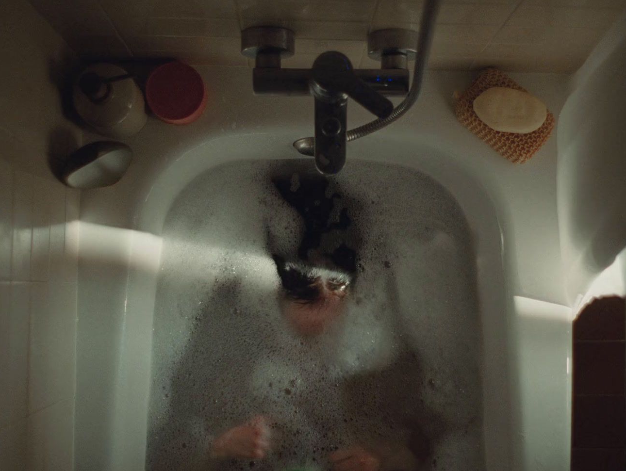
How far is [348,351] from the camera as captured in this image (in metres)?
1.09

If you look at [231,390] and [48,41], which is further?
[231,390]

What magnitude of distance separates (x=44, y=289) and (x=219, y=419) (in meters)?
0.45

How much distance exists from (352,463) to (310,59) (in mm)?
842

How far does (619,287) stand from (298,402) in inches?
28.4

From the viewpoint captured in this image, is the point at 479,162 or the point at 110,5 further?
the point at 479,162

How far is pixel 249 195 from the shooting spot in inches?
43.3

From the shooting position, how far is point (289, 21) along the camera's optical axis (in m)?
0.85

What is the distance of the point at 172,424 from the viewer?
3.33ft

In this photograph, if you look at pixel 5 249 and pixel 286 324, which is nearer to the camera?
pixel 5 249

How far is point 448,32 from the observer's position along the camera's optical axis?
87cm

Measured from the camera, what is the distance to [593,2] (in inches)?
31.3

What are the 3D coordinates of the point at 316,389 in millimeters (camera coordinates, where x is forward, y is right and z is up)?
(1071, 7, -337)

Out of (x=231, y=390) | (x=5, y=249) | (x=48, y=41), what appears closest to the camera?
(x=5, y=249)

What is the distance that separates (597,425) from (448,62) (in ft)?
2.65

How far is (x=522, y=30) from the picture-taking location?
0.87 m

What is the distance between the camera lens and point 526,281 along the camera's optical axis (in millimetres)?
932

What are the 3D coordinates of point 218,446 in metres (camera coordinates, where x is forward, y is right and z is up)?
(1.03, -0.20, -0.44)

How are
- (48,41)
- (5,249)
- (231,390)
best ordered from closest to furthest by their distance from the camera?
(5,249), (48,41), (231,390)

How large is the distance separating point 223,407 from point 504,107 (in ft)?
2.72

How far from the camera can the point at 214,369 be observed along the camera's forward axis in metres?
1.06

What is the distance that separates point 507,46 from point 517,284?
0.45 meters

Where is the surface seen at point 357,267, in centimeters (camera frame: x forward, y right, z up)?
(111, 10, -7)
